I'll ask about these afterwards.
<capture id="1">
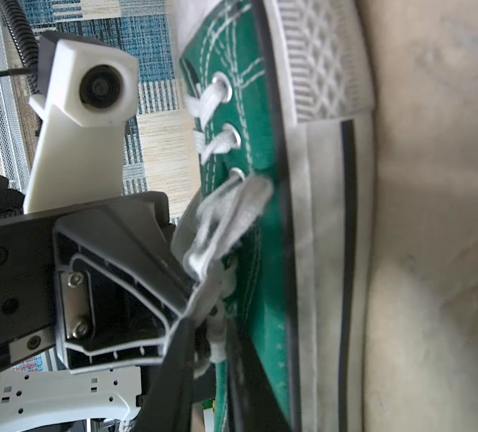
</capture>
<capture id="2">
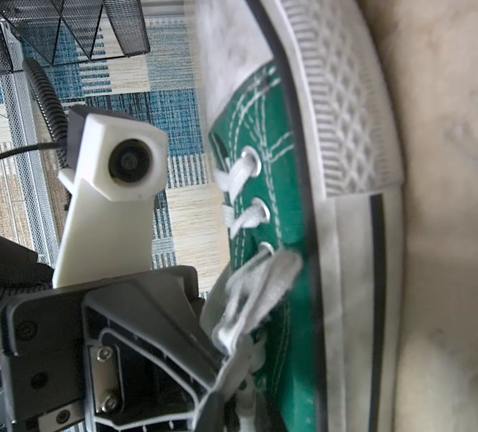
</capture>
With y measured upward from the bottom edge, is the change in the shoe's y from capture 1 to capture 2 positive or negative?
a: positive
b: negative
b

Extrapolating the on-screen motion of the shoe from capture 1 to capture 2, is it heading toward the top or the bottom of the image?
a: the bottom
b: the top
a

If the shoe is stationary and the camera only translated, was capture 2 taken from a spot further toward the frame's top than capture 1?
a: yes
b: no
a

